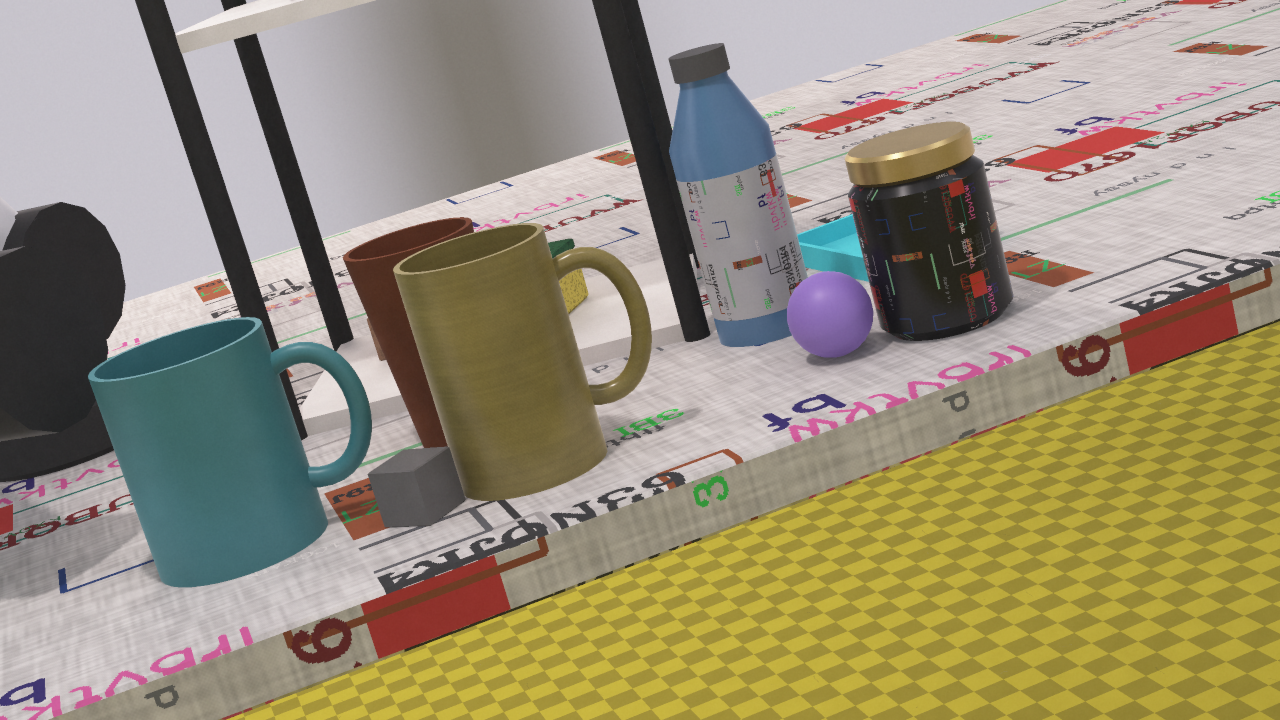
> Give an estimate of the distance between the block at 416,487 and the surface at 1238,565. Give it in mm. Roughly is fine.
1835 mm
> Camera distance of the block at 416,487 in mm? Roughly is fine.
888 mm
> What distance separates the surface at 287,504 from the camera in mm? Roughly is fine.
904 mm
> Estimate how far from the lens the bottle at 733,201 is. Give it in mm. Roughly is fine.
1014 mm
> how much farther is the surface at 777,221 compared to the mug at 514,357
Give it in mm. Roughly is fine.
142 mm
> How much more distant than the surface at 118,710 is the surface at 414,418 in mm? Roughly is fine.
205 mm
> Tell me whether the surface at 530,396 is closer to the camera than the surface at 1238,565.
yes
